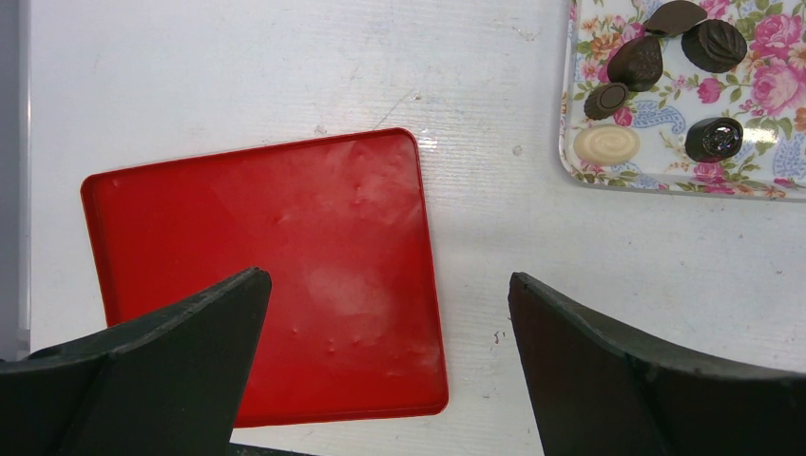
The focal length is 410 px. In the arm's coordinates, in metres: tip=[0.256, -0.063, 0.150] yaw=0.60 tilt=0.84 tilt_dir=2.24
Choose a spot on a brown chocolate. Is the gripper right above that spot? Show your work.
Brown chocolate: at (605, 100)
Where the gripper would land: (412, 247)
Error right in the picture ≈ 0.120 m
Error up in the picture ≈ 0.095 m
Picture right, in the arm's axes = (cos(yaw), sin(yaw)) = (cos(0.60), sin(0.60)) = (0.825, 0.565)
Picture up, in the arm's axes = (-sin(yaw), cos(yaw)) = (-0.565, 0.825)
Move = error right × picture right + error up × picture up = 0.120 × (0.825, 0.565) + 0.095 × (-0.565, 0.825) = (0.045, 0.146) m
Target = tip + move = (0.256, -0.063) + (0.045, 0.146) = (0.301, 0.083) m
Length of the move = √(0.045² + 0.146²) = 0.153 m
Lined up (within 0.02 m)? 0.153 ≥ 0.02, so no
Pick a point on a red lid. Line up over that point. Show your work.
Red lid: at (303, 209)
Where the gripper would land: (412, 247)
Error right in the picture ≈ -0.079 m
Error up in the picture ≈ 0.026 m
Picture right, in the arm's axes = (cos(yaw), sin(yaw)) = (cos(0.60), sin(0.60)) = (0.825, 0.565)
Picture up, in the arm's axes = (-sin(yaw), cos(yaw)) = (-0.565, 0.825)
Move = error right × picture right + error up × picture up = -0.079 × (0.825, 0.565) + 0.026 × (-0.565, 0.825) = (-0.080, -0.023) m
Target = tip + move = (0.256, -0.063) + (-0.080, -0.023) = (0.176, -0.086) m
Length of the move = √((-0.080)² + (-0.023)²) = 0.083 m
Lined up to begin with (within 0.02 m)? 0.083 ≥ 0.02, so no
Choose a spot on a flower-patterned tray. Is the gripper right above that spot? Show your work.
Flower-patterned tray: at (757, 94)
Where the gripper would land: (412, 247)
Error right in the picture ≈ 0.218 m
Error up in the picture ≈ 0.101 m
Picture right, in the arm's axes = (cos(yaw), sin(yaw)) = (cos(0.60), sin(0.60)) = (0.825, 0.565)
Picture up, in the arm's axes = (-sin(yaw), cos(yaw)) = (-0.565, 0.825)
Move = error right × picture right + error up × picture up = 0.218 × (0.825, 0.565) + 0.101 × (-0.565, 0.825) = (0.123, 0.206) m
Target = tip + move = (0.256, -0.063) + (0.123, 0.206) = (0.379, 0.143) m
Length of the move = √(0.123² + 0.206²) = 0.240 m
Lined up (within 0.02 m)? 0.240 ≥ 0.02, so no
